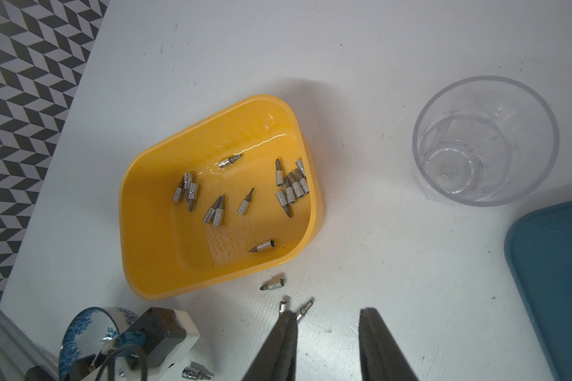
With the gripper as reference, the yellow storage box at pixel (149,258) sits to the left.
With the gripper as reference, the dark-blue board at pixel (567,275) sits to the right.
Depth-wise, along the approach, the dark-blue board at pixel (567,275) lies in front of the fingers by 3.2 in.
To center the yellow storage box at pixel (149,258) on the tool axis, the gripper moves 8.0 in left and 4.5 in down.
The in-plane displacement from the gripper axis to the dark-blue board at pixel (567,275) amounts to 8.6 in right and 2.4 in down.
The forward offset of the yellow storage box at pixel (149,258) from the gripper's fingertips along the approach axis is 5.9 in.
